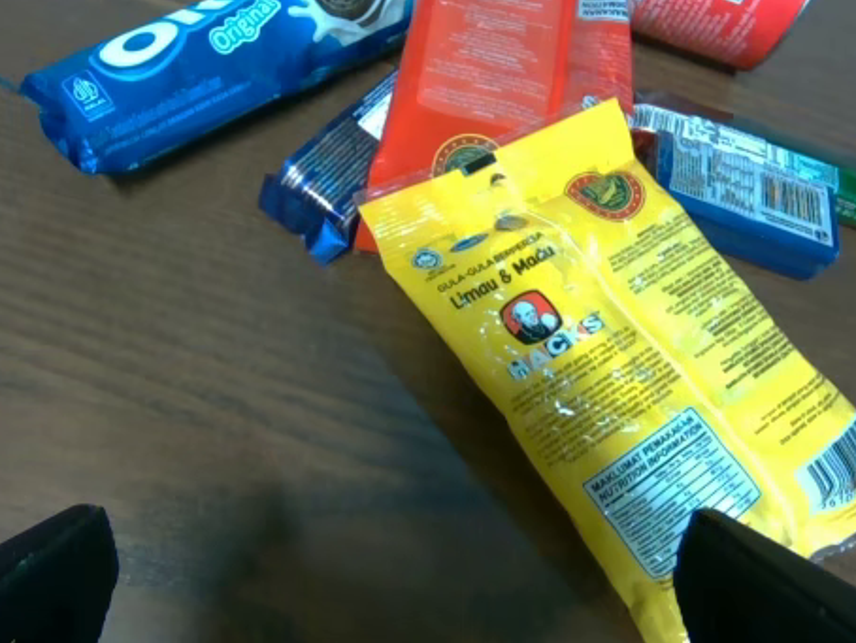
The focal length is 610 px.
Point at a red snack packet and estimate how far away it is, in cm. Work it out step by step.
Location: (519, 46)
Edges: (396, 85), (630, 85)
Span in pixels = 630 − 396 = 234 px
Real span ≈ 9.0 cm
Distance from the camera = focal length × real span / span in pixels = 610 × 9.0 / 234 = 23.5 cm
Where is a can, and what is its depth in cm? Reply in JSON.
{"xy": [728, 21], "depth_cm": 27.4}
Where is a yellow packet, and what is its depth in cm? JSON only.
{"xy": [674, 413], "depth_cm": 17.7}
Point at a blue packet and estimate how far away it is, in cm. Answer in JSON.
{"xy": [142, 93], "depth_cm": 20.4}
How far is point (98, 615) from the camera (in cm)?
9.3
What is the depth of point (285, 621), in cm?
16.5
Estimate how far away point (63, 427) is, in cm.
18.1
